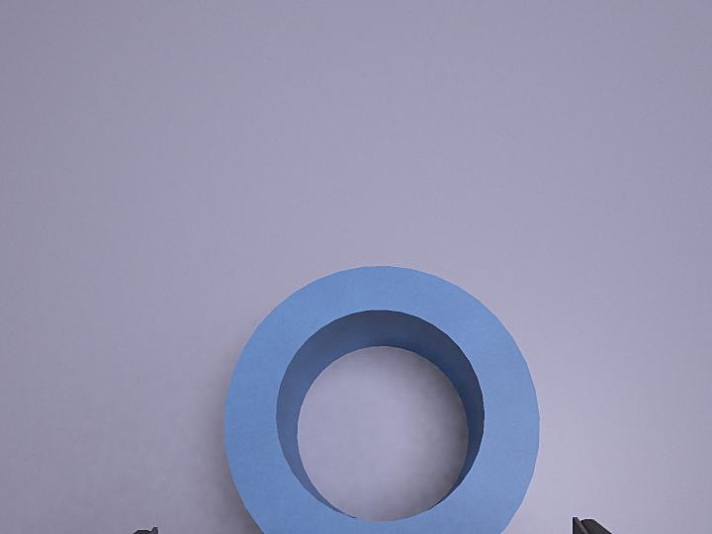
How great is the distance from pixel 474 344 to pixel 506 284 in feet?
0.233

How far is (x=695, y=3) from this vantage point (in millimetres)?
341

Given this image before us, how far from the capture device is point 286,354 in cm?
21.0

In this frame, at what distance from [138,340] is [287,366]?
10.1cm

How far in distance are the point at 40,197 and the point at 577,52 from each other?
1.071 ft

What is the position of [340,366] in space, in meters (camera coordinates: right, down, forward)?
(-0.007, 0.047, 0.256)

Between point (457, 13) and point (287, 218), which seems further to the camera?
point (457, 13)

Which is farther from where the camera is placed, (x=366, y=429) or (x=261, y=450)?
(x=366, y=429)

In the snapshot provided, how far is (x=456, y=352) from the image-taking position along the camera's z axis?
215 millimetres

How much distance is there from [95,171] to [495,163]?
0.228 metres

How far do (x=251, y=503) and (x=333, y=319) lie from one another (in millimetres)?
72

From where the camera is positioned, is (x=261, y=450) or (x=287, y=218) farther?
(x=287, y=218)

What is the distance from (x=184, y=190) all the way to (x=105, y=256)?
55 mm

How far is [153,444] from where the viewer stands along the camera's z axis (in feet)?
0.807

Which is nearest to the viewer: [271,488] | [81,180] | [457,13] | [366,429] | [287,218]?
[271,488]

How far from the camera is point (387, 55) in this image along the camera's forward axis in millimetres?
339

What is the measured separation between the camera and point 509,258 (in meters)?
0.274

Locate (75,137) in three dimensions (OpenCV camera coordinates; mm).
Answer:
(-168, -77, 327)

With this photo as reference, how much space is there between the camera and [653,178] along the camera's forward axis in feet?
0.946

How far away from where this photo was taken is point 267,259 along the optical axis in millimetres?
283

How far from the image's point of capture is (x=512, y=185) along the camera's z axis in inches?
11.51

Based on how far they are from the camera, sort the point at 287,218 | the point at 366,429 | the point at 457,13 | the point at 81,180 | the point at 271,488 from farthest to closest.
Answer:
the point at 457,13 → the point at 81,180 → the point at 287,218 → the point at 366,429 → the point at 271,488

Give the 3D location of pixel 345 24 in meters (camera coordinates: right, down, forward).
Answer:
(-0.007, -0.157, 0.353)
